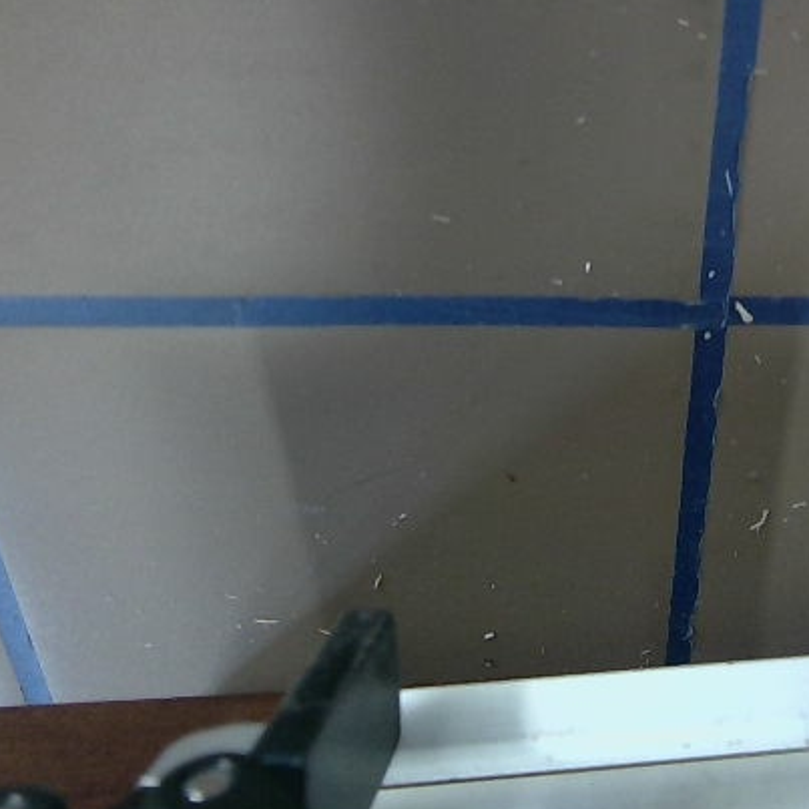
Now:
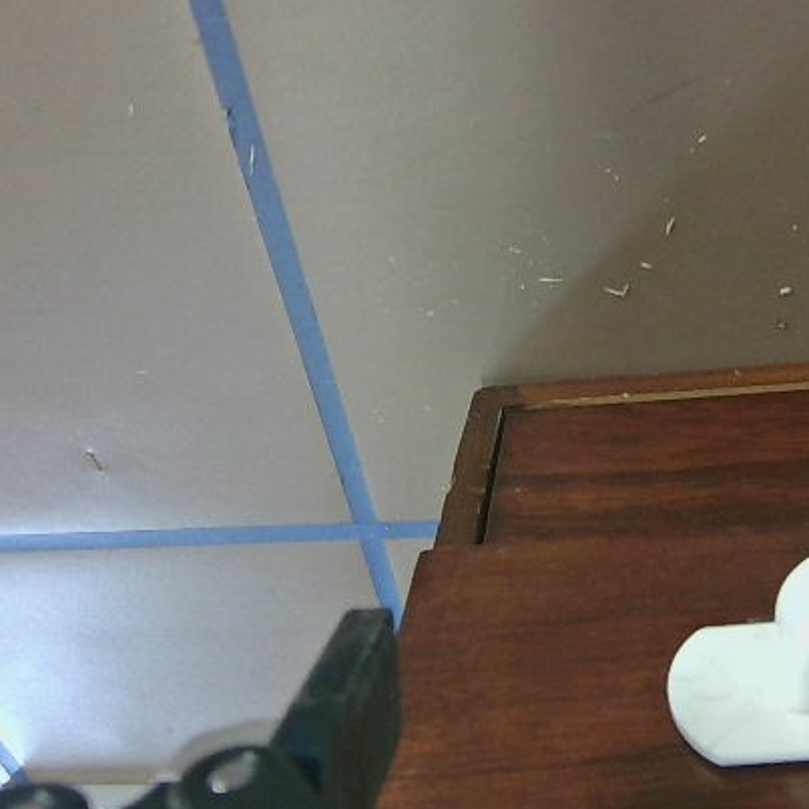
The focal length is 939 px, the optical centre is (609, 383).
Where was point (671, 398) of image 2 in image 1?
hidden
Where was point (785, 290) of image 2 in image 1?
[489, 635]
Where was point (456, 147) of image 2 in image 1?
[172, 512]
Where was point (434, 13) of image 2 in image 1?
[148, 408]
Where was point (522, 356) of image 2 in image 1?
[241, 683]
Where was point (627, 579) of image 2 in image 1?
out of view
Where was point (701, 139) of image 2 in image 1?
[402, 516]
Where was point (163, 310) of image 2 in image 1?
out of view
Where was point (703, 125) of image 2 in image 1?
[403, 505]
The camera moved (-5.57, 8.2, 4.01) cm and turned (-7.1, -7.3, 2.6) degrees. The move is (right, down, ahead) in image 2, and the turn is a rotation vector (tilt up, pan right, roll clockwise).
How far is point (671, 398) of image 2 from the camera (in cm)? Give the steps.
In image 1: hidden, so can't triangulate
Depth ≈ 32.4 cm
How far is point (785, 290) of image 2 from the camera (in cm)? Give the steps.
In image 1: (489, 635)
Lens distortion: small
Without the rotation = (489, 635) rotated by (7.1, 7.3, -2.6) degrees = (619, 515)
Parallax in y = 515 - 290 = 225 px
Pixels from centre = 515 - 383 = 132 px
Depth = (focal length × move down - pixels from centre × move ahead) / parallax = (939 × 8.2 - 132 × 4.01) / 225 = (7699.8 - 529.32) / 225 = 7170.48 / 225 = 31.9 cm
